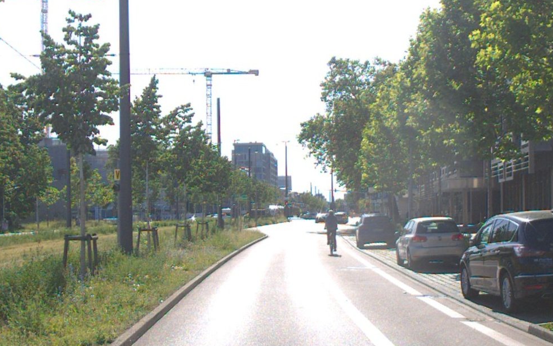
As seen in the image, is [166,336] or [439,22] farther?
[439,22]

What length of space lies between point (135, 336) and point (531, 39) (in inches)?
454

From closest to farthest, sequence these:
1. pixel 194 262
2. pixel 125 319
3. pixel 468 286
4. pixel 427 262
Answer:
pixel 125 319, pixel 468 286, pixel 194 262, pixel 427 262

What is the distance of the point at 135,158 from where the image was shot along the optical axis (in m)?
30.3

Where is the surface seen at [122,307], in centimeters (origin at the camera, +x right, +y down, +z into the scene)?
(-239, 199, 1413)

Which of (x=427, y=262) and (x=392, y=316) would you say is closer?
(x=392, y=316)

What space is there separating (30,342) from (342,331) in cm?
518

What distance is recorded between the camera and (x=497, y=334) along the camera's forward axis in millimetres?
12615

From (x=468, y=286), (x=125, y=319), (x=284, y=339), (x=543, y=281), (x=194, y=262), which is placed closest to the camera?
(x=284, y=339)

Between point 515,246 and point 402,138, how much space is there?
26016mm

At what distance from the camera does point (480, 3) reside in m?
19.2

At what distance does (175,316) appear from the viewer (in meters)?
14.1

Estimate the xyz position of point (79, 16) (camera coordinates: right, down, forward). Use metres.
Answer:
(-4.16, -3.15, 19.41)

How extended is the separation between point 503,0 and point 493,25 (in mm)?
1256

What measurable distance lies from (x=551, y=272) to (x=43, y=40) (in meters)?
10.9

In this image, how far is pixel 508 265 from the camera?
52.4 feet

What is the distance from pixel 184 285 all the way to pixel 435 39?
15799 millimetres

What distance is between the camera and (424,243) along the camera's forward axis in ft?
89.4

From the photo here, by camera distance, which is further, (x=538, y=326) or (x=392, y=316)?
(x=392, y=316)

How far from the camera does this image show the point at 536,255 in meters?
15.1

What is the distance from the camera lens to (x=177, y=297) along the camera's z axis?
1611 centimetres

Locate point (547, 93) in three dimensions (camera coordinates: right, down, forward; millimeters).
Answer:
(5982, -1686, 20266)

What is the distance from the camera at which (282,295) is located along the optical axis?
18166 mm
